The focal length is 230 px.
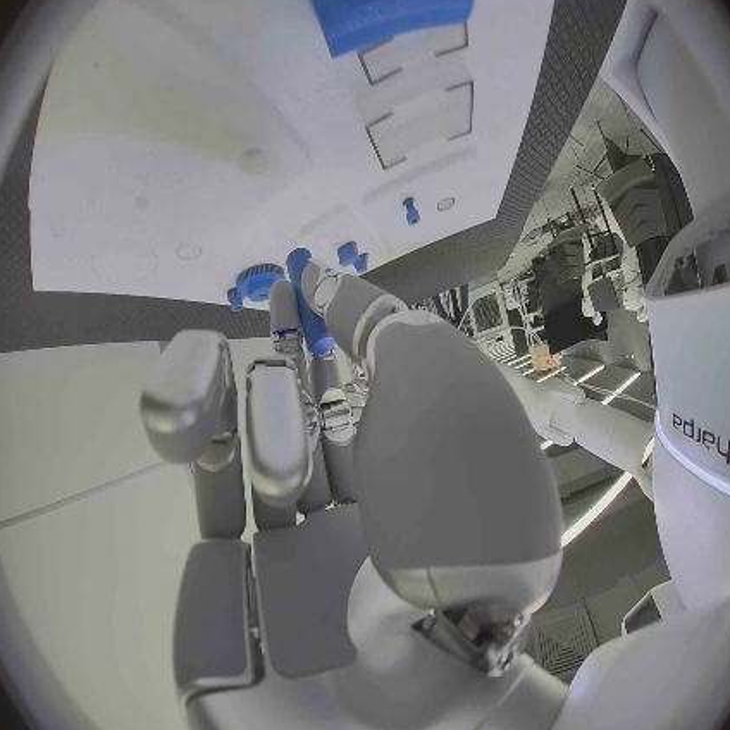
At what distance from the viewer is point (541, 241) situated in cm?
164.1

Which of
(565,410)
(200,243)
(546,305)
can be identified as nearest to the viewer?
(200,243)

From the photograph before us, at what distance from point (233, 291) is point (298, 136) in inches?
7.98

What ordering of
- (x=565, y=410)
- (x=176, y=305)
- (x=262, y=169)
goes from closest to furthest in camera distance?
(x=262, y=169)
(x=176, y=305)
(x=565, y=410)

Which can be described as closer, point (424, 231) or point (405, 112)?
point (405, 112)

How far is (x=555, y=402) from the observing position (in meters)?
0.38

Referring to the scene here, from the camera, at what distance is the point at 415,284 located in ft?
1.69

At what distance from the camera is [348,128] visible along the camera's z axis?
0.12 meters

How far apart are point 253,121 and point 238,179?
42mm

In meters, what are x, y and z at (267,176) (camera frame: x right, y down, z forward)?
(-0.071, -0.108, 0.138)

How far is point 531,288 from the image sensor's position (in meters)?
2.37

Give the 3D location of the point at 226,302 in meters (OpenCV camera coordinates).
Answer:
(-0.200, -0.072, 0.296)

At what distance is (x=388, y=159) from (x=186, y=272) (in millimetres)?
217

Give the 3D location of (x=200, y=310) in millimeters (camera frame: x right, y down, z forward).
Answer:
(-241, -63, 288)

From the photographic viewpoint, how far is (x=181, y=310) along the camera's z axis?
0.26 m

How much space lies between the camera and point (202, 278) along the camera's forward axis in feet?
0.72

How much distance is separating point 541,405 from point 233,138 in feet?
1.80

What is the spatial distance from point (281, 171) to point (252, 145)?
0.03 metres

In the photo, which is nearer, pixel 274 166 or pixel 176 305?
pixel 274 166

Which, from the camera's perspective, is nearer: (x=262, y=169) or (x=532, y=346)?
(x=262, y=169)

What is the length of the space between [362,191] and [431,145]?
68 mm

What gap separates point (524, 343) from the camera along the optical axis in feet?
9.08

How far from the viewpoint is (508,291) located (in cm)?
265.1
